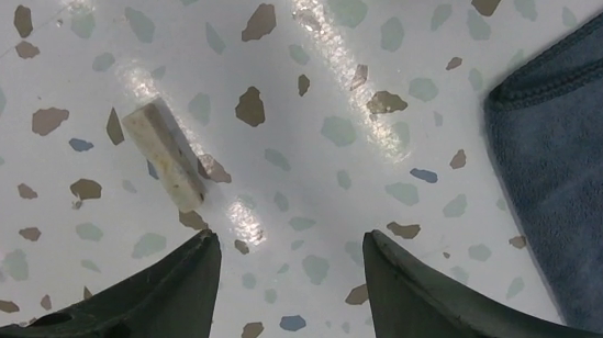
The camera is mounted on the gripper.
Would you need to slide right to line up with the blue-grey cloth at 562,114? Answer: yes
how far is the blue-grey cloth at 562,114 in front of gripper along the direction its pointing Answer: 8.6 cm
